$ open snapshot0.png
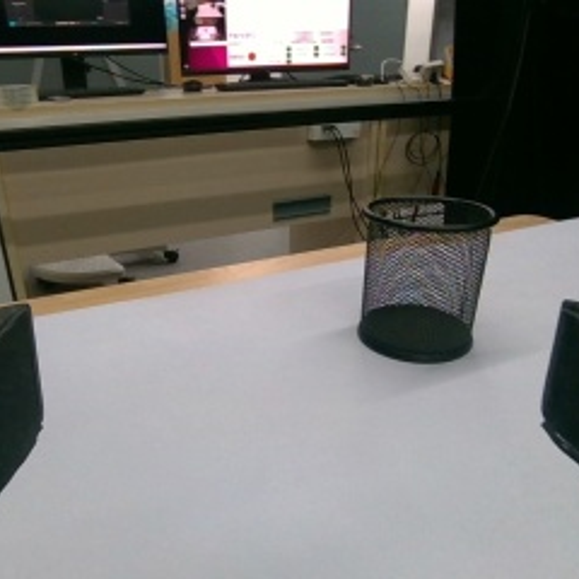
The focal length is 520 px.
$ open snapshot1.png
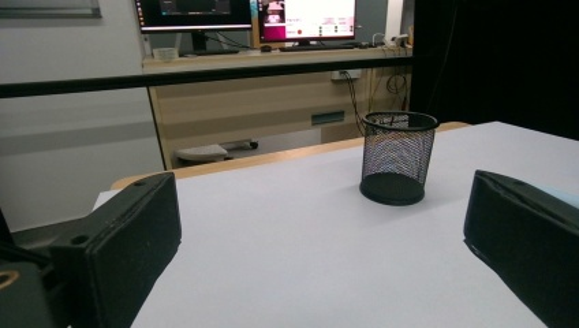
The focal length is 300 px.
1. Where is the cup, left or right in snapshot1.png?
Right
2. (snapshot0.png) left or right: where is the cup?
Right
